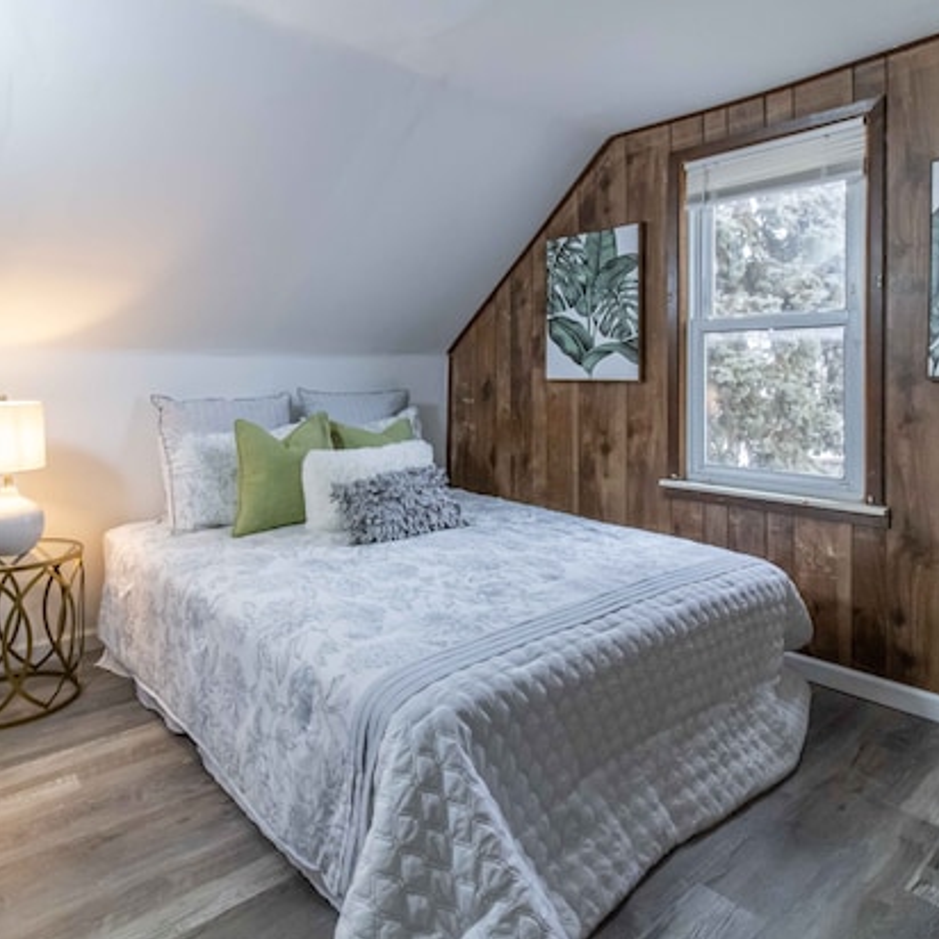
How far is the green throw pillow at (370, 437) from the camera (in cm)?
315.4
